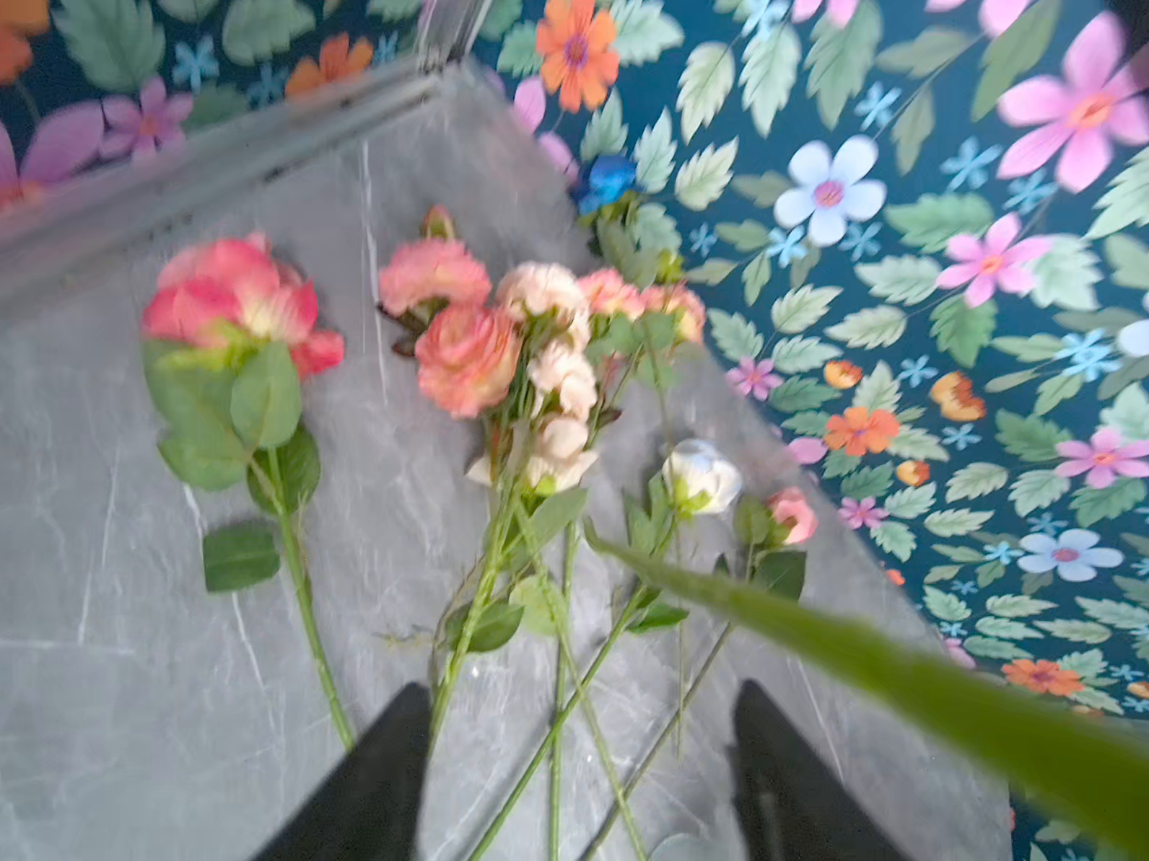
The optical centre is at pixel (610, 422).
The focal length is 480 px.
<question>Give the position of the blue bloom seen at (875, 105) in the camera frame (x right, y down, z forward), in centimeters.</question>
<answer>(22.8, -24.4, 38.4)</answer>
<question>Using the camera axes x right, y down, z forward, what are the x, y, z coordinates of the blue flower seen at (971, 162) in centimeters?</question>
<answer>(30.1, -19.9, 38.0)</answer>
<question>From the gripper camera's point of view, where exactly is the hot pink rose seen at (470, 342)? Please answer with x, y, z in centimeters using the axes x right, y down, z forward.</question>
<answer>(-7.6, -5.3, 30.8)</answer>
